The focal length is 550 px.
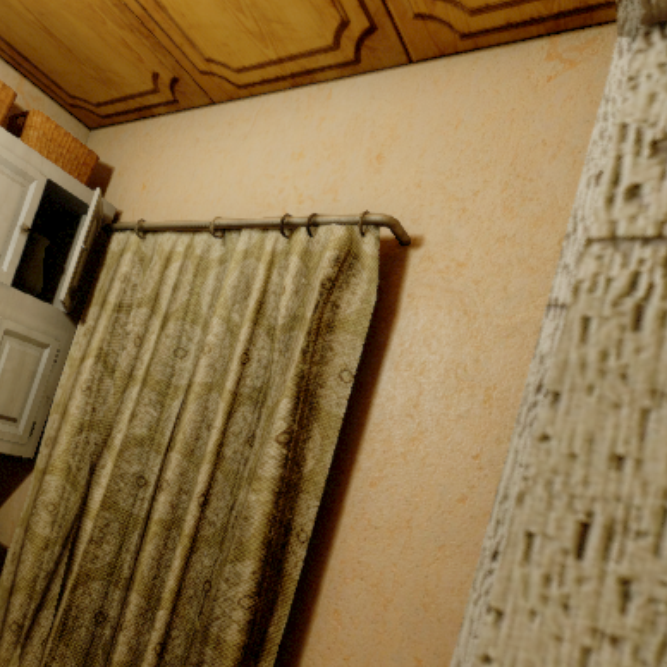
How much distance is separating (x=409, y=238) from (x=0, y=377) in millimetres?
1547

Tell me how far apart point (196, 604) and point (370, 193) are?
4.37 feet

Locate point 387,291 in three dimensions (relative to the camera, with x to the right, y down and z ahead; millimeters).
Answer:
(143, -106, 1634)

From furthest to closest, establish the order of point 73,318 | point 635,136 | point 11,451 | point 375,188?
point 73,318 → point 11,451 → point 375,188 → point 635,136

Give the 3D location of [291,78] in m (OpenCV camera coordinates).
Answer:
(-0.17, -0.87, 2.08)

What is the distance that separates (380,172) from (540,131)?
439 millimetres

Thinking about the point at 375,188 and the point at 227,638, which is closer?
the point at 227,638

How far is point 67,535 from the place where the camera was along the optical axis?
5.82 feet

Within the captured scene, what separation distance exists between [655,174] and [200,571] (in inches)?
55.1

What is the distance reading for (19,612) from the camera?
174cm

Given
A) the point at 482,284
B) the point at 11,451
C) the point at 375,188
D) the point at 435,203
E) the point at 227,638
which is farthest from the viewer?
the point at 11,451

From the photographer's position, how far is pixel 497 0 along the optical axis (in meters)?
1.63

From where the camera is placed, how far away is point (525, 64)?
1.70 meters

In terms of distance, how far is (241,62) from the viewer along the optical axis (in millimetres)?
2068

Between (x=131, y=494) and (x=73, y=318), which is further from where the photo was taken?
(x=73, y=318)

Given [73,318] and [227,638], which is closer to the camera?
[227,638]

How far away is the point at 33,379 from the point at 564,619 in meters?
2.14

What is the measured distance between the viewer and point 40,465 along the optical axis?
1921 mm

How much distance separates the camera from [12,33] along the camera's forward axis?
221 cm

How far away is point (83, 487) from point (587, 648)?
1821 millimetres

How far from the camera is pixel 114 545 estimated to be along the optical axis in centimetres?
163

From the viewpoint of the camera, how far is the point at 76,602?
156cm

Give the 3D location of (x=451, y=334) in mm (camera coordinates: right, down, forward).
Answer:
(296, 15, 1498)
